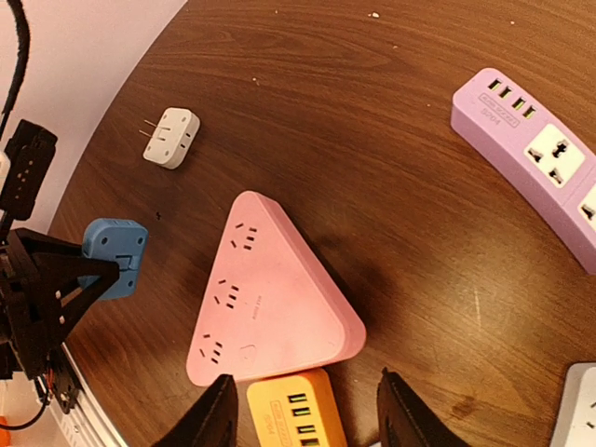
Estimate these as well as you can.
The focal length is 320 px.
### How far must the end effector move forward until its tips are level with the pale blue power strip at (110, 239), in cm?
around 12.0 centimeters

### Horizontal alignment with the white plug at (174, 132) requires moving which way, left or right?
left

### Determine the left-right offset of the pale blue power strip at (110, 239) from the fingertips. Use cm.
left: 14.6 centimeters

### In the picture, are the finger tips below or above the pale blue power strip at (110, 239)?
below

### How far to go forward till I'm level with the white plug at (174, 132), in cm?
around 25.2 centimeters

